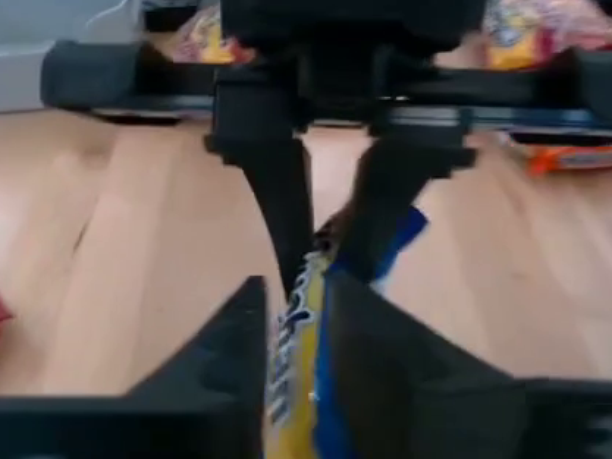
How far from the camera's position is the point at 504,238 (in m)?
0.309

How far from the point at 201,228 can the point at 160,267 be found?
3.9 cm

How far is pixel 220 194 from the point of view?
325 mm

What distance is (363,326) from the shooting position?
0.082m

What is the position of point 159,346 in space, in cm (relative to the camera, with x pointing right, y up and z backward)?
(-7.8, -6.2, -24.7)

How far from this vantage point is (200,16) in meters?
0.394

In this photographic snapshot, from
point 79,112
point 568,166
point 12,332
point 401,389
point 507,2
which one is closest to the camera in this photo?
point 401,389

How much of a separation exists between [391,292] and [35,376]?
19.6cm

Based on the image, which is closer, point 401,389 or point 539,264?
point 401,389

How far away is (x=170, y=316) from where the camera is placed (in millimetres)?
259

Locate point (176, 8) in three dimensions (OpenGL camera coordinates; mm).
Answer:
(-130, 223, -463)

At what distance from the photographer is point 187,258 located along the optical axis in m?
0.287

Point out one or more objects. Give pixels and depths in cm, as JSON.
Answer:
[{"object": "blue-and-yellow packet", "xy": [310, 355], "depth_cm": 12.8}]

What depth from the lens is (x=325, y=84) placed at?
5.18 inches

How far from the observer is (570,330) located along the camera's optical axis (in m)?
0.268

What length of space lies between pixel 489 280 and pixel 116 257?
0.221m

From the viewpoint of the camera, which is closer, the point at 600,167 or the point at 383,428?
the point at 383,428

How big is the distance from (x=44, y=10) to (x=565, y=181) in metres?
0.466
